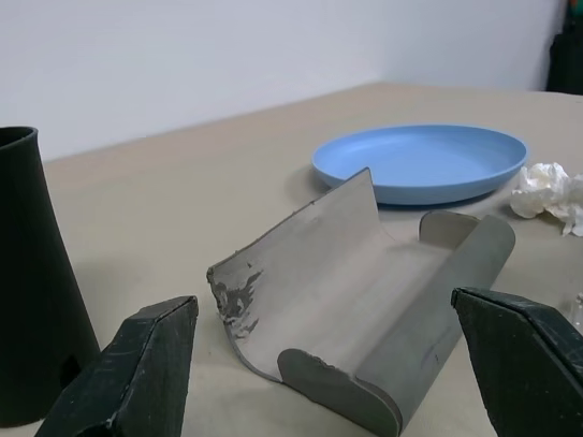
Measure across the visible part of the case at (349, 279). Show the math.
Actual size ≈ 11.0 cm
Edge pixels: (268, 230), (456, 343)
Size in the image = √((456 - 268)² + (343 - 230)²) = 219 px
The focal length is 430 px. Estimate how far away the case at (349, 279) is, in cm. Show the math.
Distance from the camera = focal length · actual size / size in the image = 430 · 11.0 / 219 = 21.6 cm
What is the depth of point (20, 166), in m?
0.159
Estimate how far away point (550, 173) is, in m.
0.303
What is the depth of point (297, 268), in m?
0.248
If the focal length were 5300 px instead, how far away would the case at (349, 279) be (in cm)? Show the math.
Distance from the camera = focal length · actual size / size in the image = 5300 · 11.0 / 219 = 266.2 cm
